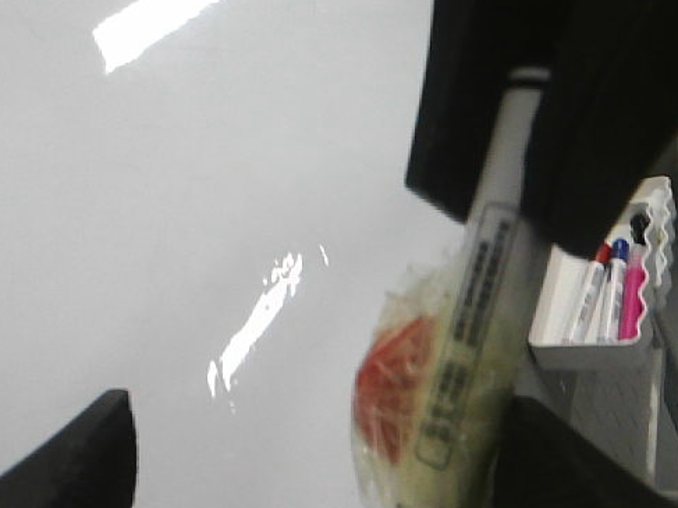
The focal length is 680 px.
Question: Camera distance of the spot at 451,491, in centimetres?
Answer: 11.6

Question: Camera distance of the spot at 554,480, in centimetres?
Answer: 9.4

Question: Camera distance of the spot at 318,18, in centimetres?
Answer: 51.7

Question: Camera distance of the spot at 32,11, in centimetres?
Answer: 38.1

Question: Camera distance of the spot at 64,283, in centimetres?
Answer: 29.8

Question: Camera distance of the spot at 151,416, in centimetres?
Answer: 28.3

